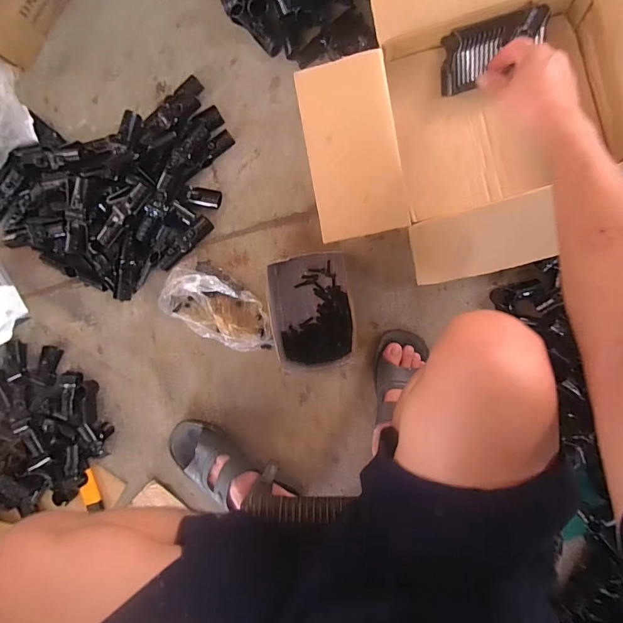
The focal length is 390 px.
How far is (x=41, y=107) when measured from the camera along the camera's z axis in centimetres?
74.9

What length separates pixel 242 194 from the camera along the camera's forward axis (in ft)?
2.420

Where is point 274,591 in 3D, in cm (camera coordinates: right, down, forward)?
(-4.5, 34.1, 47.8)

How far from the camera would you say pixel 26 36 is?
2.361 feet

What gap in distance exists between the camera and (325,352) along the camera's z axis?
72.1 centimetres

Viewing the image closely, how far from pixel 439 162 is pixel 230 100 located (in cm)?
39.9

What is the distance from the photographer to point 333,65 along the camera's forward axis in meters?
0.581

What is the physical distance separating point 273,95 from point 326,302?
0.393m

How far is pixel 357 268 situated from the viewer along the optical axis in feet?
2.359

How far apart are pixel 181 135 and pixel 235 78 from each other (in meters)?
0.150

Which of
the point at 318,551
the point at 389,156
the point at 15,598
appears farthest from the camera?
the point at 389,156

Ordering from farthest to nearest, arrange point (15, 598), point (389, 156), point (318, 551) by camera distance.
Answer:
point (389, 156) → point (318, 551) → point (15, 598)

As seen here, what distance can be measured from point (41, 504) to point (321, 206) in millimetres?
856

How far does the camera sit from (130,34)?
736mm

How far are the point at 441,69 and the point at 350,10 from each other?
0.205 meters

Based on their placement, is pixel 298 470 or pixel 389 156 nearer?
pixel 389 156

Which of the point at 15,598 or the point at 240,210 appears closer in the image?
the point at 15,598

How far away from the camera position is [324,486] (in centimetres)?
78.1

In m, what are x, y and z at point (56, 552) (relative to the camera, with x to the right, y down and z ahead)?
(-0.269, 0.254, 0.412)

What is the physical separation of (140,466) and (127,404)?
138 mm

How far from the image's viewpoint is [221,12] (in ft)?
2.342

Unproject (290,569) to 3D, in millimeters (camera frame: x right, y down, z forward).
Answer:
(-27, 331, 503)

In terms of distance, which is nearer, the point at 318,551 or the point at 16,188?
the point at 318,551
